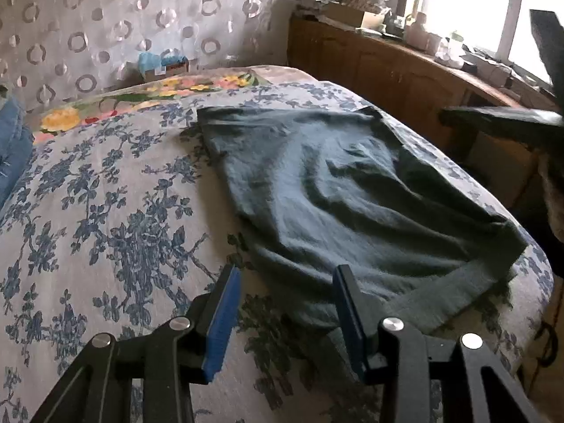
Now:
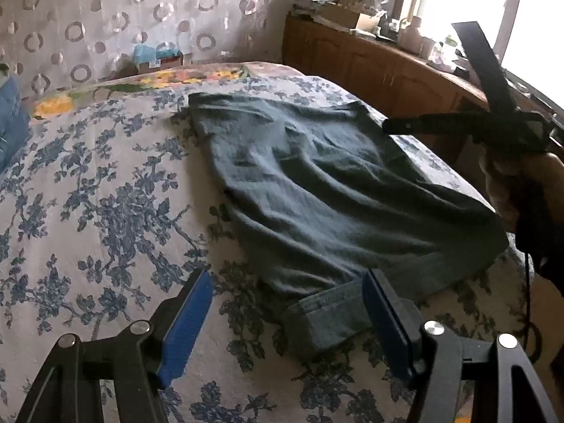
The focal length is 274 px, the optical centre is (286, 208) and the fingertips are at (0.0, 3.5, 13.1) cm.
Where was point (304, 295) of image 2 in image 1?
[331, 327]
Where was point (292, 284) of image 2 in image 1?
[318, 316]
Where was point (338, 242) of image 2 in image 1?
[360, 267]
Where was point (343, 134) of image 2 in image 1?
[358, 145]
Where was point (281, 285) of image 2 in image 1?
[307, 317]
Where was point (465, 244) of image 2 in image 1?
[487, 260]
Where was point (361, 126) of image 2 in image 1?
[376, 134]
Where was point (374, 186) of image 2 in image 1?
[392, 202]
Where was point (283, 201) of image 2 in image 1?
[300, 225]
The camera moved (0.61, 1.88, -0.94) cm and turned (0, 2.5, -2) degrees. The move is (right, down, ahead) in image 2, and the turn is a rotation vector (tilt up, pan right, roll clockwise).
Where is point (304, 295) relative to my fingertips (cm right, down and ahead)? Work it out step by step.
In image 1: (331, 327)
Lens distortion: too large to triangulate
Estimated depth ≈ 15.0 cm
Right of the camera ≈ 1.0 cm
Down from the camera ≈ 5.0 cm
From the fingertips = (right, down, depth) − fingertips = (1.0, 5.0, 15.0) − (0.0, 3.5, 13.1) = (1.0, 1.5, 1.9) cm
Would closing now pinch that exact spot? no
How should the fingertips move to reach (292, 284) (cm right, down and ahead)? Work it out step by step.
In image 1: (318, 316)
Lens distortion: too large to triangulate
Estimated depth ≈ 15.5 cm
Right of the camera ≈ 0.4 cm
Down from the camera ≈ 4.5 cm
From the fingertips = (right, down, depth) − fingertips = (0.4, 4.5, 15.5) − (0.0, 3.5, 13.1) = (0.4, 1.0, 2.4) cm
Would closing now pinch that exact spot? no
